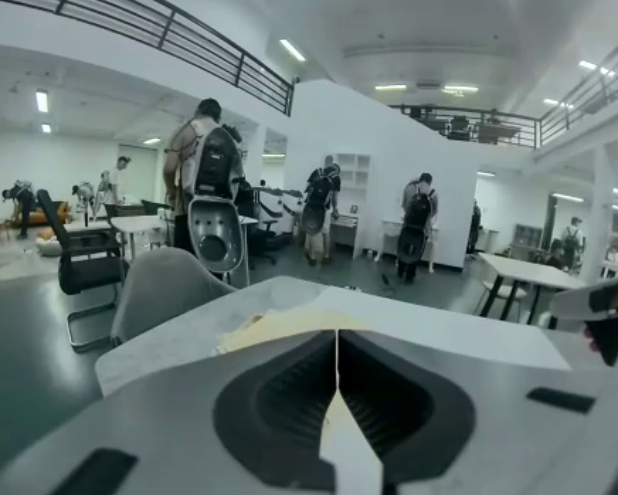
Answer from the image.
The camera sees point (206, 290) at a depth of 89 centimeters.
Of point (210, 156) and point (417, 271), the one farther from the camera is point (417, 271).
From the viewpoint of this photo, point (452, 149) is 312 centimeters away.
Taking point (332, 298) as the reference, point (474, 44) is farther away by 272 centimeters.
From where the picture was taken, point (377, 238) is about 402 centimeters away.
